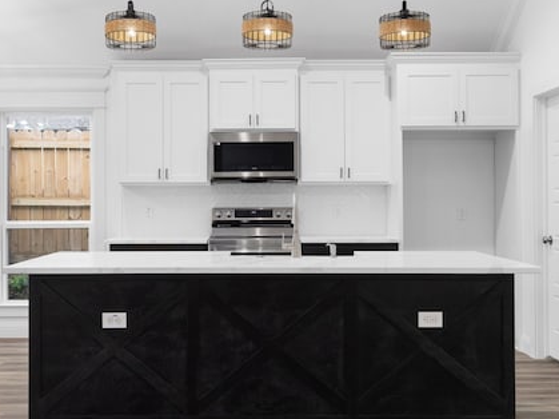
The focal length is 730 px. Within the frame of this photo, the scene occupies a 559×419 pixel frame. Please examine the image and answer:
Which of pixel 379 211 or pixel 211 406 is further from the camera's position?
pixel 379 211

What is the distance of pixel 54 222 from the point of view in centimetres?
658

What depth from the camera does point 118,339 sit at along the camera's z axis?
11.6ft

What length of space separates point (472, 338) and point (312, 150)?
2855mm

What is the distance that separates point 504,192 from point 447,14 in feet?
5.07

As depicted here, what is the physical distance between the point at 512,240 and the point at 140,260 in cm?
335

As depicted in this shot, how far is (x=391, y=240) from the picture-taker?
5.92m

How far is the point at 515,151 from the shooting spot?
577cm

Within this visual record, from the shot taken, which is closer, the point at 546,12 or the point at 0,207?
the point at 546,12

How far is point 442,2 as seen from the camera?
227 inches

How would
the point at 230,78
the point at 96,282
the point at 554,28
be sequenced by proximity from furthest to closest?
the point at 230,78
the point at 554,28
the point at 96,282

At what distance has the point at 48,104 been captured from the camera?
21.0 feet

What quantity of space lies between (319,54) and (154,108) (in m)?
1.50

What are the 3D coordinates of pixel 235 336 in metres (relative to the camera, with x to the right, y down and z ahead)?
(-0.21, 0.62, 3.56)

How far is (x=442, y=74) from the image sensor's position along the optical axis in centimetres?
580

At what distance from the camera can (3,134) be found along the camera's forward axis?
21.4 ft

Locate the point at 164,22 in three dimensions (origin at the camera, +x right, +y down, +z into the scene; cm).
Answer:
(-94, -154, 594)

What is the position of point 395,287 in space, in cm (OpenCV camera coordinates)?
(56, 38, 353)

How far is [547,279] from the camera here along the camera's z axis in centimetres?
534

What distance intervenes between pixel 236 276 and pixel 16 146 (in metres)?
3.84

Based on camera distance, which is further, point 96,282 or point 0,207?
point 0,207

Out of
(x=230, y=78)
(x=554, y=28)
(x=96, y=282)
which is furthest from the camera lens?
(x=230, y=78)

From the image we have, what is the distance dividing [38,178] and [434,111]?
11.7ft
